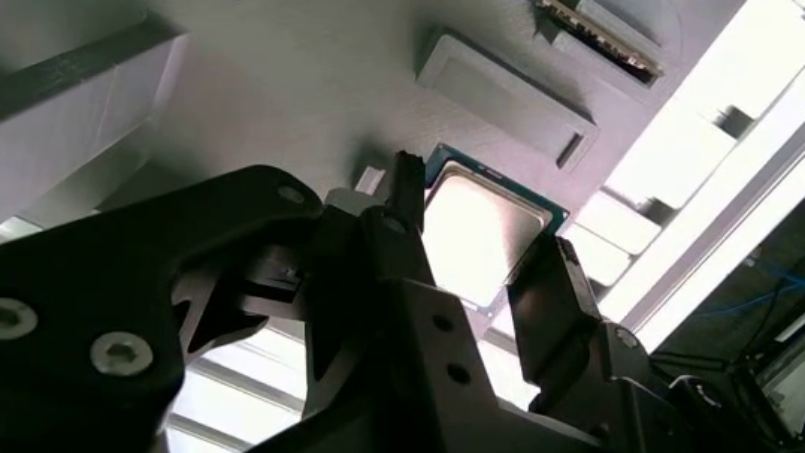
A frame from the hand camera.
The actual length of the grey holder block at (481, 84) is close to 5.7cm.
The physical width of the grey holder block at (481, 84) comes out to 1.7cm.
